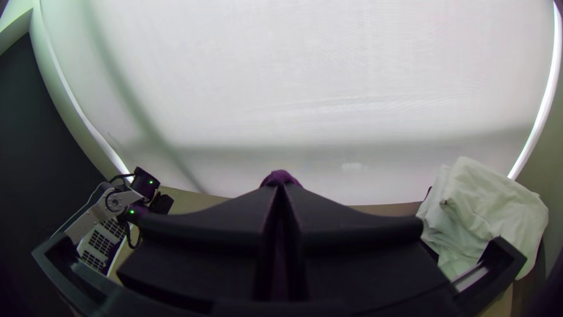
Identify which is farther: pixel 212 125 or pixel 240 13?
pixel 212 125

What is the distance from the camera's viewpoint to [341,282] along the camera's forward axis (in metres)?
0.030

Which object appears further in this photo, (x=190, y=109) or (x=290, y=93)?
(x=190, y=109)

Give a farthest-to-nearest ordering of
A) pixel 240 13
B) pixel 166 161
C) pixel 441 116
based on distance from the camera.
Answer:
pixel 166 161 → pixel 441 116 → pixel 240 13

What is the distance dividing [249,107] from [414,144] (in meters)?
0.414

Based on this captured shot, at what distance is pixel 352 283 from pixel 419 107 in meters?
0.441

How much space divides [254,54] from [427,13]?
33.7cm

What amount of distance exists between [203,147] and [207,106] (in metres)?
0.170

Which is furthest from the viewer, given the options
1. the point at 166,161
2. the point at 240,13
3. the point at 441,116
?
the point at 166,161

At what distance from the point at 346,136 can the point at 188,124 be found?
433 millimetres

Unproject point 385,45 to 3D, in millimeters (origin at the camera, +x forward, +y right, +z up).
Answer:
(298, 182, 157)

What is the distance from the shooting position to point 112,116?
1.955ft

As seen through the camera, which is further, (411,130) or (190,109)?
(190,109)

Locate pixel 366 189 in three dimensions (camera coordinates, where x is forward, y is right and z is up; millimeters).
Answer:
(556, 254, -167)

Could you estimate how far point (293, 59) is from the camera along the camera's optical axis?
35.8 cm

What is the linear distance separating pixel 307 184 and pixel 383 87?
0.364 meters

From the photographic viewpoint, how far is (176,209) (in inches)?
23.28

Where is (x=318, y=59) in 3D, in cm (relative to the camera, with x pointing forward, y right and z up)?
(34.8, 6.6, 13.8)

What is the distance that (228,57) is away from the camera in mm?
379

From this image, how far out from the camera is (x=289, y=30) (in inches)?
12.60

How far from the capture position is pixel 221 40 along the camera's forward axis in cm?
35.6

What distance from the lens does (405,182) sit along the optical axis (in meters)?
0.500

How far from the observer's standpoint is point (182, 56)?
1.292 ft
